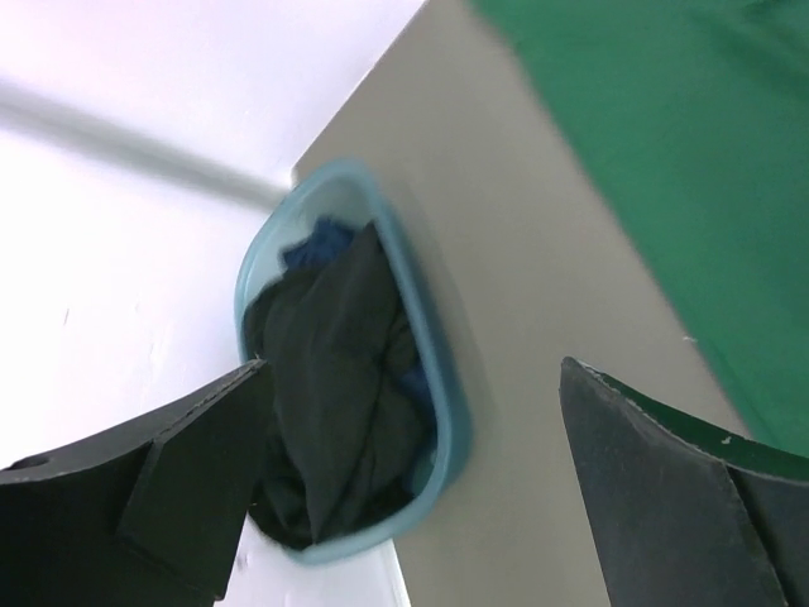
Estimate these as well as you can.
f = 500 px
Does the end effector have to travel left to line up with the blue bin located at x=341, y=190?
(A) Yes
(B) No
A

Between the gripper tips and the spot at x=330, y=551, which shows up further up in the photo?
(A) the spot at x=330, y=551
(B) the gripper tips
B

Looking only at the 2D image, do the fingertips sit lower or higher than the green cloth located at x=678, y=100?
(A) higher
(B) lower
B

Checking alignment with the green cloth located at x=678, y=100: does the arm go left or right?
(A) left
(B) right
B

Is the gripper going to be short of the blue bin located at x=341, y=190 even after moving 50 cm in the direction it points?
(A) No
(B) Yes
A

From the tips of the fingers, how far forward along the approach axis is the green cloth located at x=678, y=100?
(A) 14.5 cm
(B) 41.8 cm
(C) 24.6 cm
C

